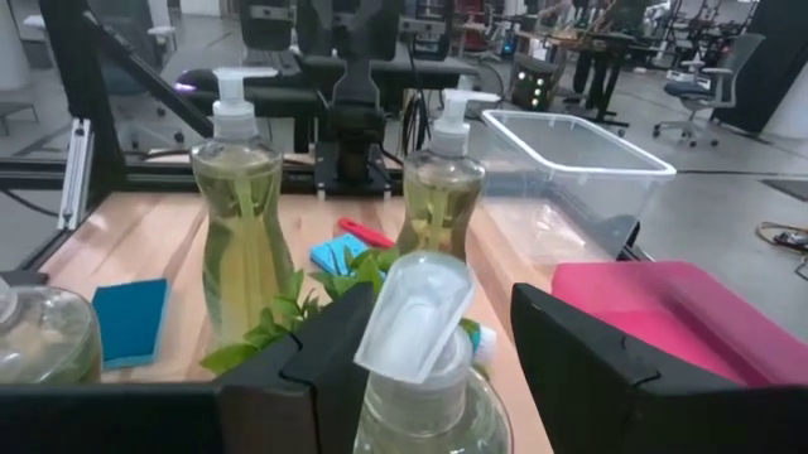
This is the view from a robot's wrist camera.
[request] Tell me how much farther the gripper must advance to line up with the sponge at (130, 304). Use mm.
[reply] 254mm
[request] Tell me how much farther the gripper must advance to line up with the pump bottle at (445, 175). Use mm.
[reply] 192mm
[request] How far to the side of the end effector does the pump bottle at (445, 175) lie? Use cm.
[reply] 1.8cm right
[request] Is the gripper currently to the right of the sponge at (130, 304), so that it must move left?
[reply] Yes
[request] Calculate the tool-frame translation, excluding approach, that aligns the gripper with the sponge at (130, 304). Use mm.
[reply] 282mm left; 158mm down
